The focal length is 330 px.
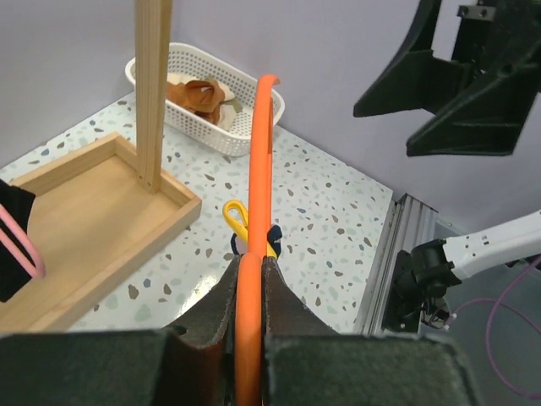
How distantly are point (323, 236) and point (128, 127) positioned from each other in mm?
504

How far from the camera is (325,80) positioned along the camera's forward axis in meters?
0.788

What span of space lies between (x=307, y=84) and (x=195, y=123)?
295 millimetres

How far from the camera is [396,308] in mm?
659

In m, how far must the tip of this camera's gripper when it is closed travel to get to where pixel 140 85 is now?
0.434

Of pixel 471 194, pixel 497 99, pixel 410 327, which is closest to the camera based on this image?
pixel 497 99

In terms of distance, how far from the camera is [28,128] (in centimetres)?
60.4

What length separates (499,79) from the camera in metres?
0.225

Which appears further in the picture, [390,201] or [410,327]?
[390,201]

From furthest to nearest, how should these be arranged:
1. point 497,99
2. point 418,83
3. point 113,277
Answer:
point 113,277 > point 418,83 > point 497,99

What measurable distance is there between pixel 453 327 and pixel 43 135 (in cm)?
91.5

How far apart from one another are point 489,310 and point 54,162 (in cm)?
93.6

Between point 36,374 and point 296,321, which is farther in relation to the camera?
point 296,321

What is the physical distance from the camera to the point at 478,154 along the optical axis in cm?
25.4

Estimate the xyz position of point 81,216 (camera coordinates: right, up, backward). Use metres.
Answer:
(-0.344, -0.018, -0.578)

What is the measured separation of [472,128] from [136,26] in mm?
408

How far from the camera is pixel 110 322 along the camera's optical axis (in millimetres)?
498

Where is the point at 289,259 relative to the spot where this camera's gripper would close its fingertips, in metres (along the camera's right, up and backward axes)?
(0.035, -0.083, -0.515)

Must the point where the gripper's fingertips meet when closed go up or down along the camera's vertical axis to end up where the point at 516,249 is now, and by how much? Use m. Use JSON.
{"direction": "down", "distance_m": 0.043}

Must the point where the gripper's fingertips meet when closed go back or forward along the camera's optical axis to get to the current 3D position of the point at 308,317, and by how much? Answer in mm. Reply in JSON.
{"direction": "back", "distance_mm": 68}

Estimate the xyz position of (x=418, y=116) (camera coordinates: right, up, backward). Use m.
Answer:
(0.325, 0.203, -0.746)

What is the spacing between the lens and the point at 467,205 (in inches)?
32.95

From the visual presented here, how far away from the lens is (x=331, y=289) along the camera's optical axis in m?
0.650

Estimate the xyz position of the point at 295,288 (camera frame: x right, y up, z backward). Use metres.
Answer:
(0.037, -0.158, -0.627)

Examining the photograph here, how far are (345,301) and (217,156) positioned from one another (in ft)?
1.397

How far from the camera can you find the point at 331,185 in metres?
0.833

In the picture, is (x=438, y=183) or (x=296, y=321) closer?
(x=296, y=321)
